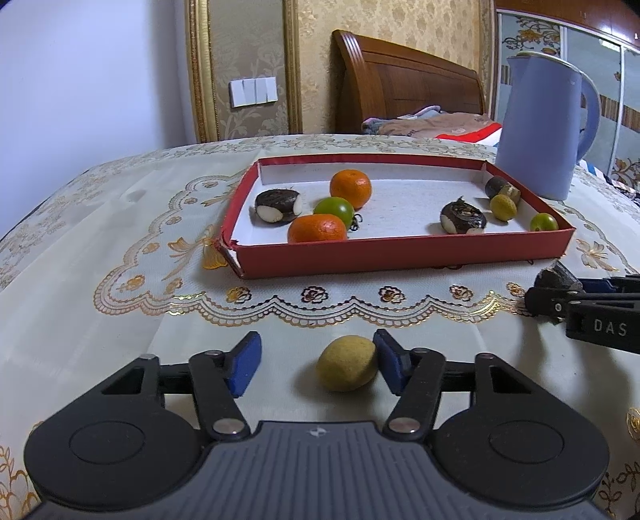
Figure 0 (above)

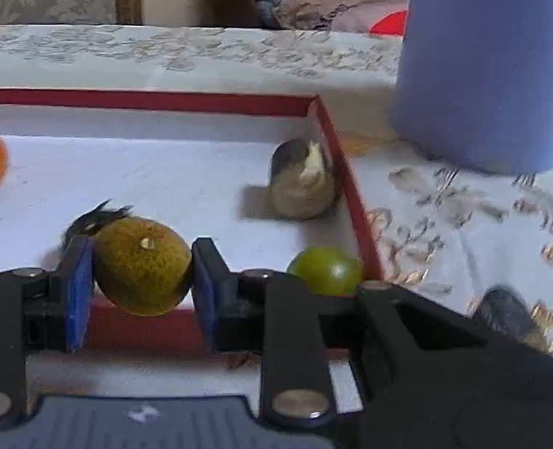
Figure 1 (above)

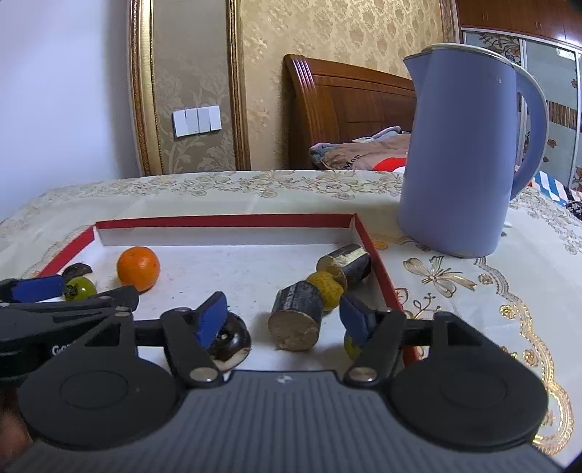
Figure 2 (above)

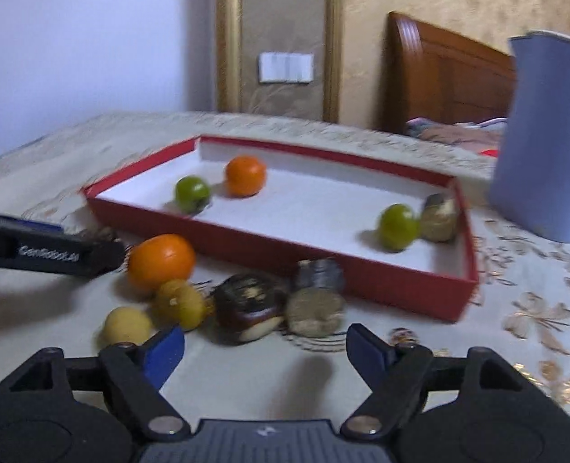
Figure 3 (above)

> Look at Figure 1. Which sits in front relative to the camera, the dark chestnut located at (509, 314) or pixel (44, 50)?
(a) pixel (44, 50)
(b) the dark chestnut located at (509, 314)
b
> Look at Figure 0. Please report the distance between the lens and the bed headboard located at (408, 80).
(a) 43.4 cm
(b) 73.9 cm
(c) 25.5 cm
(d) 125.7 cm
d
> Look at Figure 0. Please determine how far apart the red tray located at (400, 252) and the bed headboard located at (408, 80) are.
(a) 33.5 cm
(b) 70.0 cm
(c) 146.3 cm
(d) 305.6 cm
c
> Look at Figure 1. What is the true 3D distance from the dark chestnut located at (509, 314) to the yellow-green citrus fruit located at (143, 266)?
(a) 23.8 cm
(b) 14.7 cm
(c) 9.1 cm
b
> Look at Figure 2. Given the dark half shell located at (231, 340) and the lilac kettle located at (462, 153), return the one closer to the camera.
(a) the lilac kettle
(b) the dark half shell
b
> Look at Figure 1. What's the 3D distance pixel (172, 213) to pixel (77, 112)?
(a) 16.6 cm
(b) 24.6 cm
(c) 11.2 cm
c
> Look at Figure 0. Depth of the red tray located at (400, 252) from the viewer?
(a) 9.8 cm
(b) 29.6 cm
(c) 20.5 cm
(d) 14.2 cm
c
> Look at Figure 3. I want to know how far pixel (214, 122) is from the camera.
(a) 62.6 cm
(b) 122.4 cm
a
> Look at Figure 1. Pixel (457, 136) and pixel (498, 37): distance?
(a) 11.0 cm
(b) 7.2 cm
b
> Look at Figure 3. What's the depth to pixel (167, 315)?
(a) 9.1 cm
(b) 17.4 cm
b
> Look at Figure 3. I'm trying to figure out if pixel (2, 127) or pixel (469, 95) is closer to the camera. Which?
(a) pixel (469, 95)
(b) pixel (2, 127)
b
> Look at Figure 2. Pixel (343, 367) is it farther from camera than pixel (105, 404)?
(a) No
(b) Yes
b
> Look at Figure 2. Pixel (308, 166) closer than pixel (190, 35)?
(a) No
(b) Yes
a
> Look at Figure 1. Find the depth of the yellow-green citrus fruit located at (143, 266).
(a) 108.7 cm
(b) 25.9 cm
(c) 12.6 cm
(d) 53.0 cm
c
